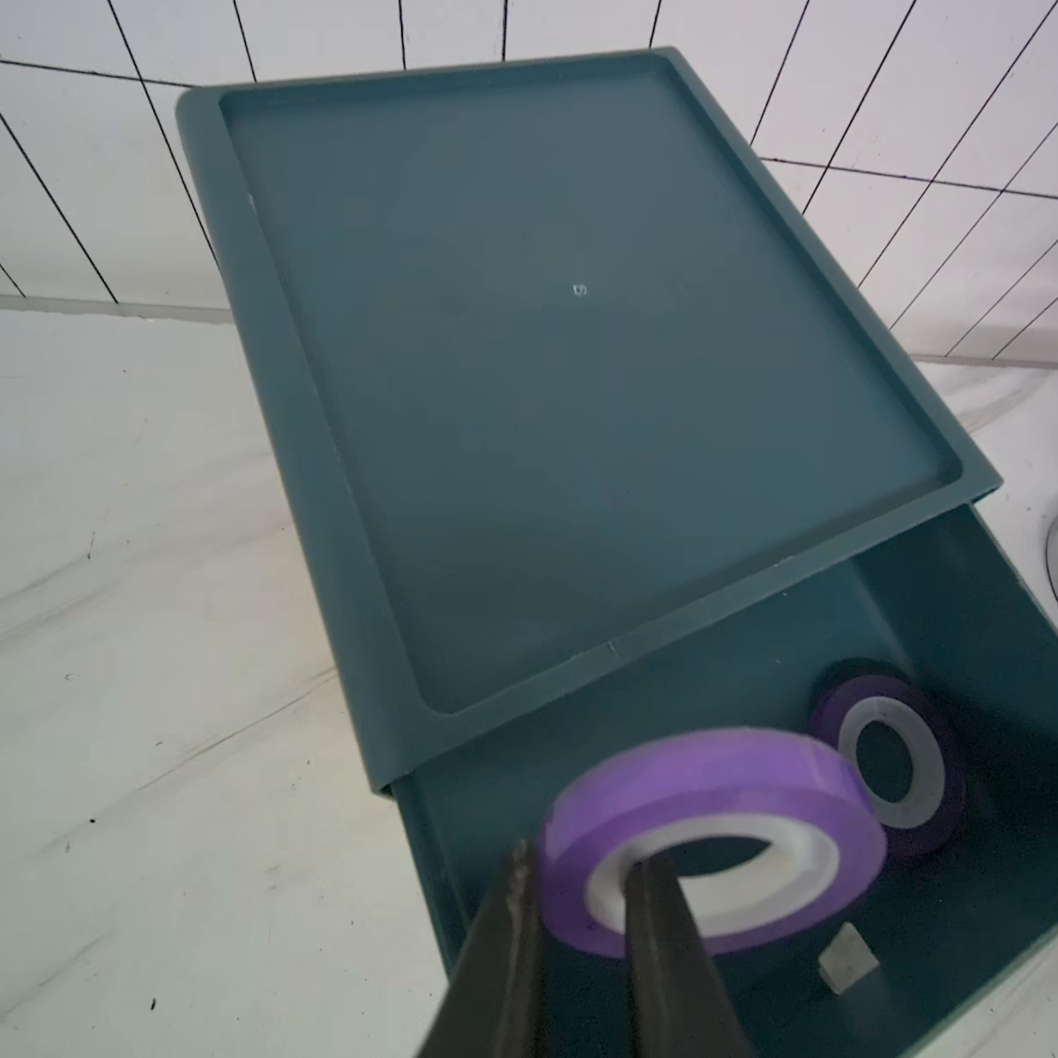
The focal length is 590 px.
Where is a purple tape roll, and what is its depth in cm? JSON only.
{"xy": [702, 779], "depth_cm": 7.8}
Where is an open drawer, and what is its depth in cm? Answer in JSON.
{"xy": [1051, 676], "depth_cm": 17.6}
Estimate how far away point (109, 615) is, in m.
0.323
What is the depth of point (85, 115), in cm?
32.2
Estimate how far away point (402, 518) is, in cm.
13.7
